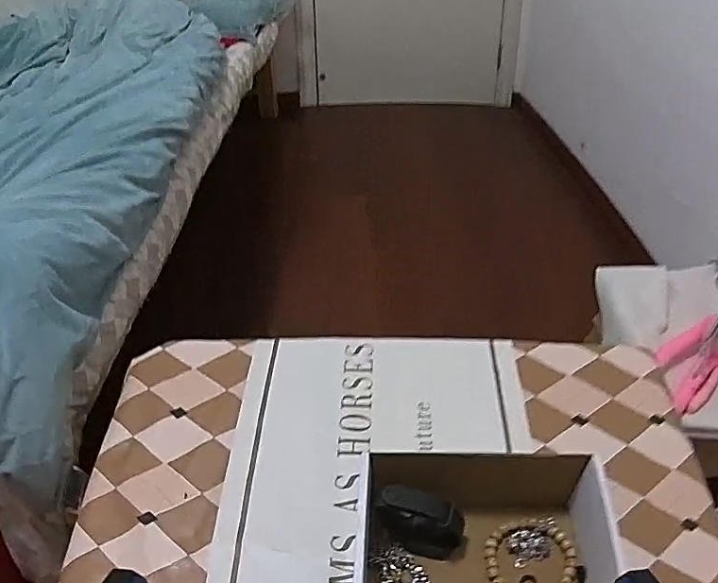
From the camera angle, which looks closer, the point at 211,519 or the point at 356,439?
the point at 211,519

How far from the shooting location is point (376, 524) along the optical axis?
1.389ft

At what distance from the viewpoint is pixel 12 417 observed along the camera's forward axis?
0.441 m

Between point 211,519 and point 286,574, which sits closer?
point 286,574

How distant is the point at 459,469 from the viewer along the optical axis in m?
0.410

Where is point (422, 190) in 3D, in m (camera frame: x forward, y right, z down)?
(1.833, 0.200, -0.327)

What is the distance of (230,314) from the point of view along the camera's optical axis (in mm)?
1354

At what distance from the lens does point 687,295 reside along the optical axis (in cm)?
103.6

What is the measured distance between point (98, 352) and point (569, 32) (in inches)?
73.80

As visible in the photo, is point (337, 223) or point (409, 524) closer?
point (409, 524)

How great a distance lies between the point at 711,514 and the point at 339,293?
107.1 cm

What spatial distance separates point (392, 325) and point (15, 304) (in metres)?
0.925

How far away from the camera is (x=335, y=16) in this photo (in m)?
2.239

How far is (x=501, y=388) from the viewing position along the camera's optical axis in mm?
547

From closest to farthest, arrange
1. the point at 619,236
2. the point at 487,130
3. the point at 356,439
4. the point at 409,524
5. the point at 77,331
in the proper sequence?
the point at 409,524
the point at 356,439
the point at 77,331
the point at 619,236
the point at 487,130

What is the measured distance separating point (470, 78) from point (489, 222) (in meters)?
1.064

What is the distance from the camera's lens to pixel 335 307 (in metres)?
1.366

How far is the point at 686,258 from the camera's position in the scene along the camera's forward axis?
122.7cm

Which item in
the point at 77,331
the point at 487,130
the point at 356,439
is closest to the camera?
the point at 356,439

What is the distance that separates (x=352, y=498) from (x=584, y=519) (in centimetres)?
18.8

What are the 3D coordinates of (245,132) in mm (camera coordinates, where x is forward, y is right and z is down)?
(2287, -459, -660)

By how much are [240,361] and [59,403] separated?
0.189 meters

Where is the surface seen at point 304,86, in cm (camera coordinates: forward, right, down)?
(243.7, -23.7, -91.0)
